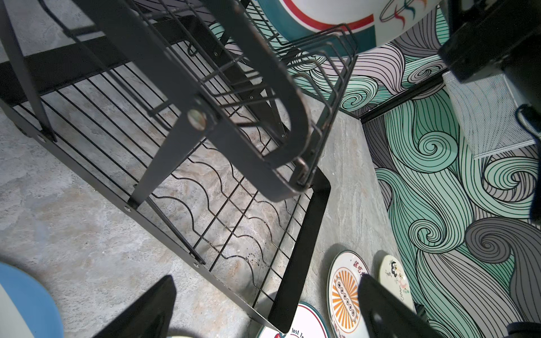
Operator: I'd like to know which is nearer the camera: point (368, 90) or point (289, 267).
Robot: point (289, 267)
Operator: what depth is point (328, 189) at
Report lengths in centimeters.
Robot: 42.3 centimeters
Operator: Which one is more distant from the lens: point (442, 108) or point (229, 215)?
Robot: point (442, 108)
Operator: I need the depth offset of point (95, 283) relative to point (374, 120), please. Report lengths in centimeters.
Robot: -62.7 centimeters
